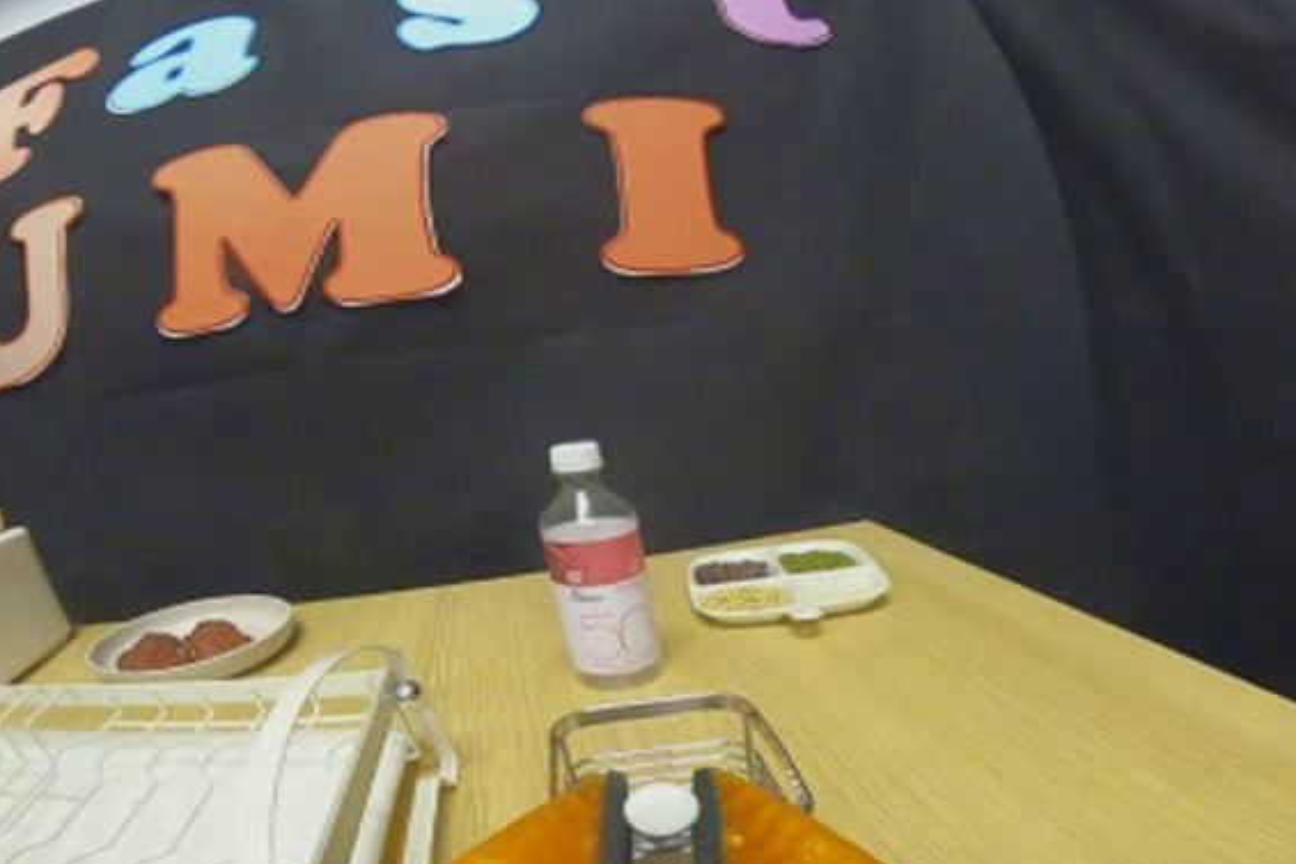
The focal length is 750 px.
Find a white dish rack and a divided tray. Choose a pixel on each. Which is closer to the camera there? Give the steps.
White dish rack: at (90, 803), depth ~ 32.1 cm
Divided tray: at (778, 567), depth ~ 61.7 cm
Comparison: 32.1 < 61.7
Closer: white dish rack
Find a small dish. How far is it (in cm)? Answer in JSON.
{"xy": [193, 638], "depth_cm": 58.8}
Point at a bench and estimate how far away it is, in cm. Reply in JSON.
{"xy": [1099, 745], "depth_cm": 28.6}
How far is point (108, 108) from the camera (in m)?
0.60
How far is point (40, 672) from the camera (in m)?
0.54
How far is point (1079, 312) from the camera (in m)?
0.75
